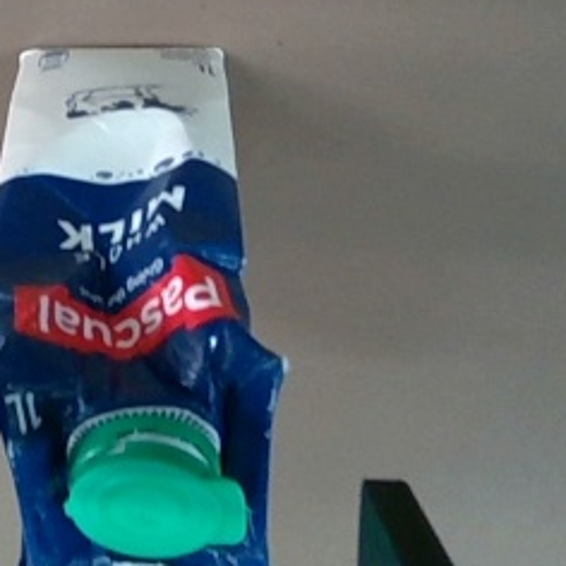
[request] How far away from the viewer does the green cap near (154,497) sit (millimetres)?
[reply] Roughly 177 millimetres from the viewpoint.
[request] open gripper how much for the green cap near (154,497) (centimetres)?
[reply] The green cap near (154,497): about 3 centimetres.
